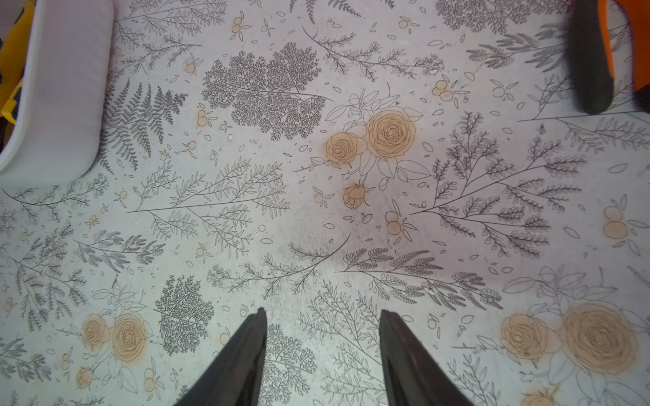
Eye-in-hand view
Would the hand remain short of the white storage box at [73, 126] following a 6.1 cm forward move along its axis? Write 1 for yes and 0 for no. Answer: 1
Would the hand remain short of the orange-handled pliers following a 6 cm forward move along its axis? Write 1 for yes and 0 for no. Answer: 1
What is the two-direction offset between the gripper axis and the orange-handled pliers? Round it. Answer: 18 cm to the right, 10 cm up.
